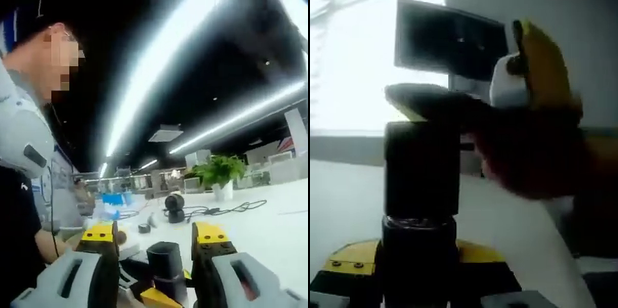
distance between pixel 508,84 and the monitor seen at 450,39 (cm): 89.3
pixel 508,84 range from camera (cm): 22.2
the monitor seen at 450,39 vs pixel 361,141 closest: monitor seen at 450,39
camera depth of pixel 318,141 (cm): 140.0
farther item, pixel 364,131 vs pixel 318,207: pixel 364,131
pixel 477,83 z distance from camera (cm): 119.6
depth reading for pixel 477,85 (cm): 119.7
